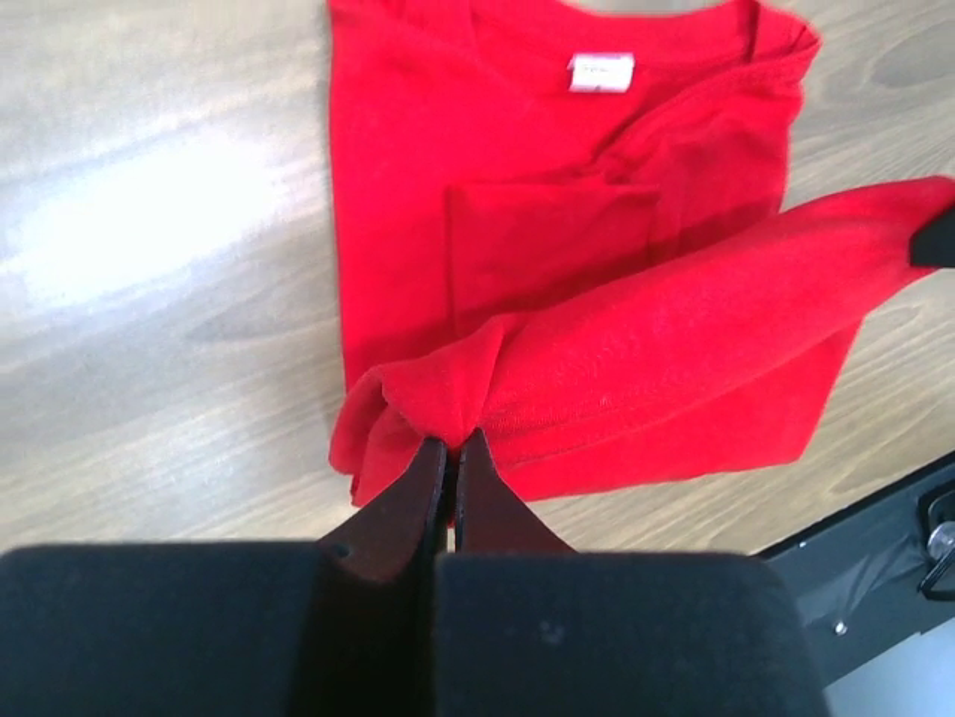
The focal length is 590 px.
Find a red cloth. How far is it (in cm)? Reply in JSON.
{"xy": [578, 280], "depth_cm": 28.4}
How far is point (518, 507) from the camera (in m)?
0.09
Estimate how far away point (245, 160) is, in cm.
24.2
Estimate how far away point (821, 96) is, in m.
0.31
